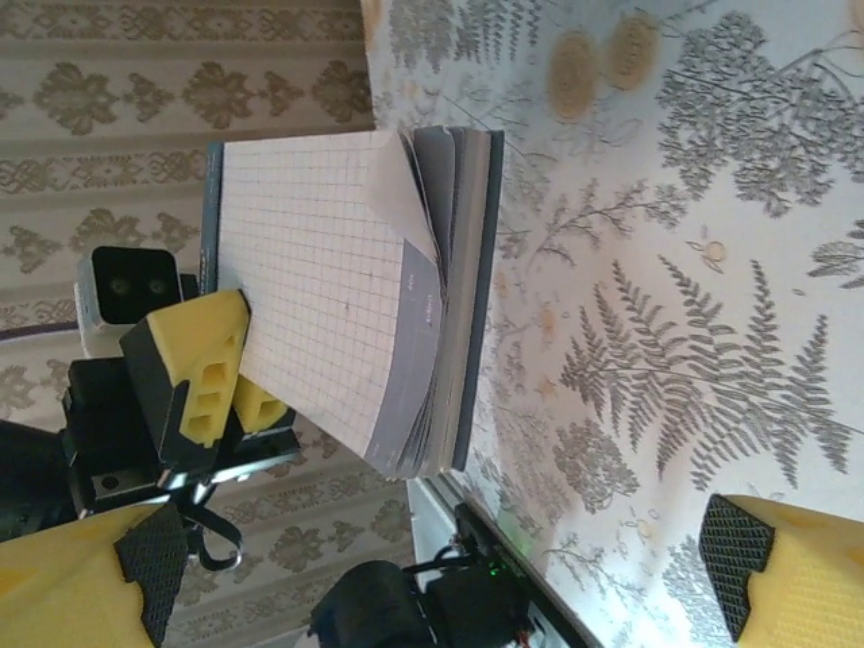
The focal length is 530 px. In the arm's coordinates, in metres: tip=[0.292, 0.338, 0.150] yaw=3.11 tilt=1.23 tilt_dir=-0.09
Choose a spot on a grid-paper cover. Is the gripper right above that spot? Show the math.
Grid-paper cover: at (331, 270)
Where the gripper would land: right of the image
Error right in the image ≈ -0.088 m
Error up in the image ≈ 0.023 m
Image right, in the arm's axes = (cos(yaw), sin(yaw)) = (cos(3.11), sin(3.11)) = (-1.000, 0.032)
Image up, in the arm's axes = (-sin(yaw), cos(yaw)) = (-0.032, -1.000)
Move = error right × image right + error up × image up = -0.088 × (-1.000, 0.032) + 0.023 × (-0.032, -1.000) = (0.087, -0.026) m
Target = tip + move = (0.292, 0.338) + (0.087, -0.026) = (0.379, 0.312) m
Distance to move = √(0.087² + (-0.026)²) = 0.091 m
Lined up (within 0.02 m)? 0.091 ≥ 0.02, so no
